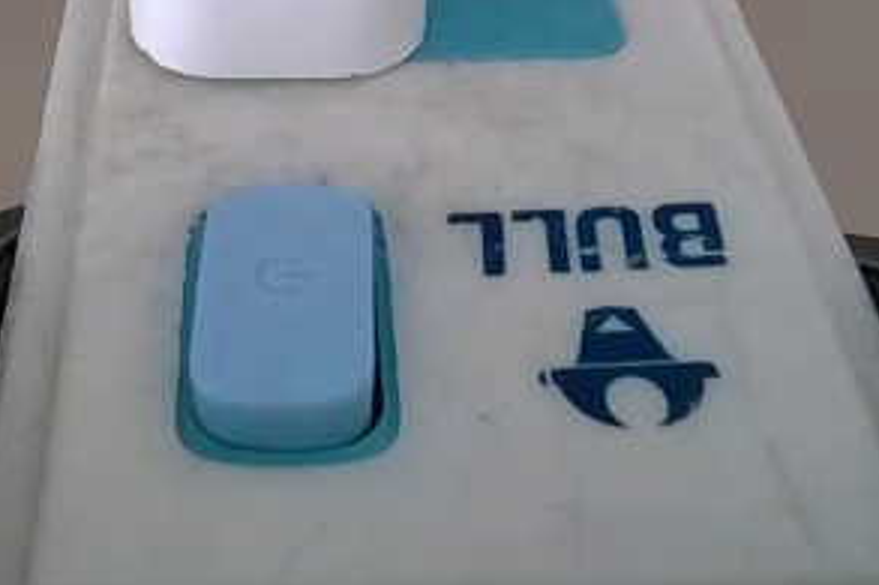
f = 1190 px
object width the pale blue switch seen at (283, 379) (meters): 0.01
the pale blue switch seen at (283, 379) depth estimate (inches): 3
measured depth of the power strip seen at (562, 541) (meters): 0.06
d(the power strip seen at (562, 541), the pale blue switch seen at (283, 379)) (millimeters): 18
